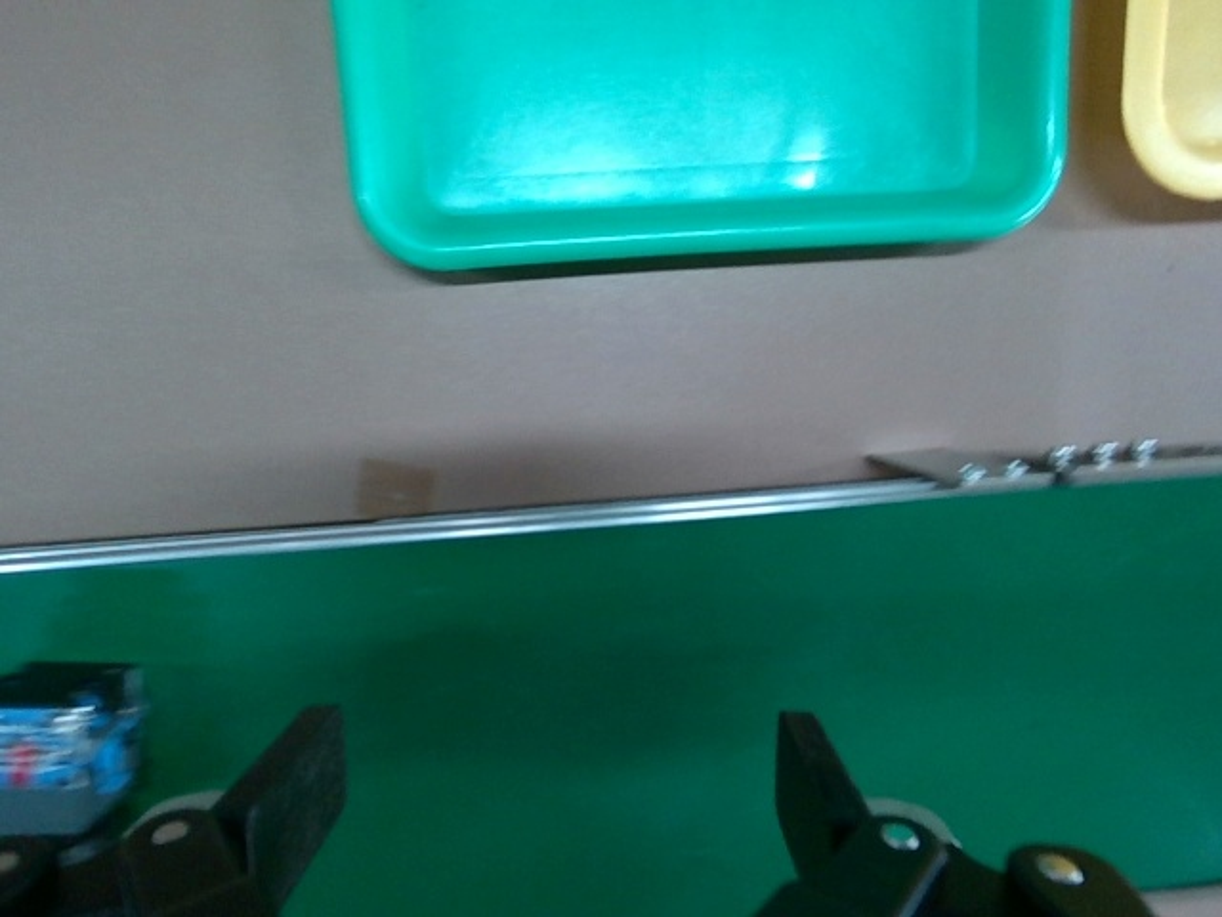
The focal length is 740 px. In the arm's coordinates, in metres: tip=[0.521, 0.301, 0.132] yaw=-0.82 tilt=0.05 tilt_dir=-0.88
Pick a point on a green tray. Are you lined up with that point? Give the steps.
Green tray: at (527, 132)
Where the gripper would land: (569, 628)
Offset right in the image ≈ -0.012 m
Offset up in the image ≈ 0.169 m
Image right, in the arm's axes = (cos(yaw), sin(yaw)) = (cos(-0.82), sin(-0.82)) = (0.682, -0.731)
Image up, in the arm's axes = (-sin(yaw), cos(yaw)) = (0.731, 0.682)
Move = offset right × image right + offset up × image up = -0.012 × (0.682, -0.731) + 0.169 × (0.731, 0.682) = (0.115, 0.124) m
New position = tip + move = (0.521, 0.301) + (0.115, 0.124) = (0.636, 0.425) m
Distance to move = √(0.115² + 0.124²) = 0.169 m
Lined up (within 0.02 m)? 0.169 ≥ 0.02, so no
